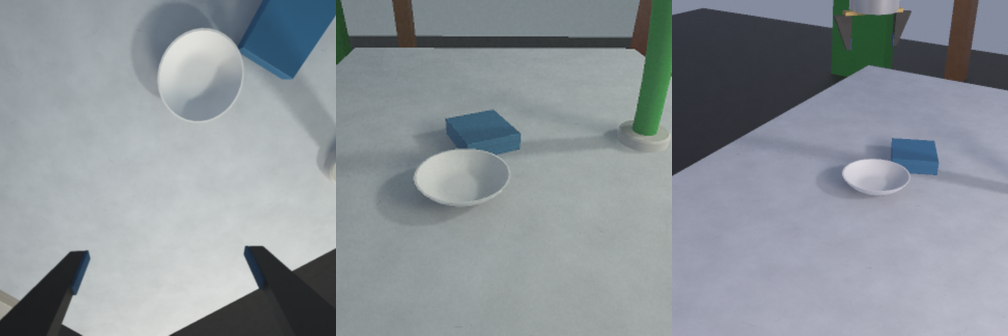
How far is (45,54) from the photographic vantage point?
321mm

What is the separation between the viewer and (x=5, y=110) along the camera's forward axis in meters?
0.352

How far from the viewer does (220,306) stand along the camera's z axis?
1.937ft

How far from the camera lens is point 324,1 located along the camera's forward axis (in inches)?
11.18

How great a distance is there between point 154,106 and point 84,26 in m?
0.156

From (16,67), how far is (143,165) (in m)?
0.263

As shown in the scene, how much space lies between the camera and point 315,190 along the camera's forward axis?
1.462 ft

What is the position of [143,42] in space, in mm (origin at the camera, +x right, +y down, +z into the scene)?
(-40, -197, 321)

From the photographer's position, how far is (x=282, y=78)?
0.347 meters

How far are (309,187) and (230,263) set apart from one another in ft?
0.853

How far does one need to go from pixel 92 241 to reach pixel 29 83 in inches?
13.67

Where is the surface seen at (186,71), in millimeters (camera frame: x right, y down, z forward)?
(30, -158, 337)

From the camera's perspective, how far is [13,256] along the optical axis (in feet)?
1.590

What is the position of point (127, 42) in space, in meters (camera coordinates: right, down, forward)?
(-0.065, -0.196, 0.320)

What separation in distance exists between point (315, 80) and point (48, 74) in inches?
17.73

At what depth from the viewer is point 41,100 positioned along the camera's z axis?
34.8 centimetres

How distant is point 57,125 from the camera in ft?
1.200
